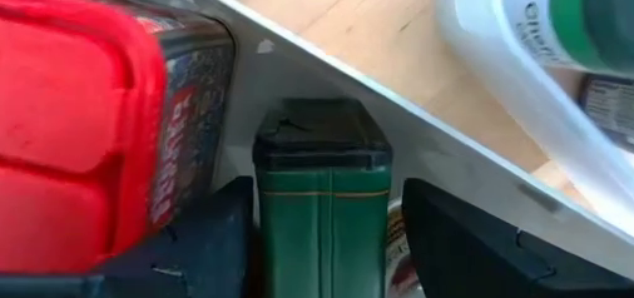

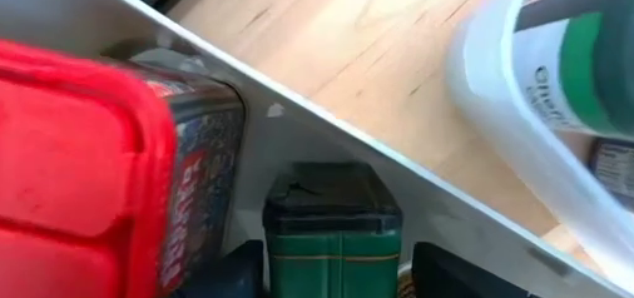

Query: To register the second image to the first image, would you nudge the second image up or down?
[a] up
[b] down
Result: a
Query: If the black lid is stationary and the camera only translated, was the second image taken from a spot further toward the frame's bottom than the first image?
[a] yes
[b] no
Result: b
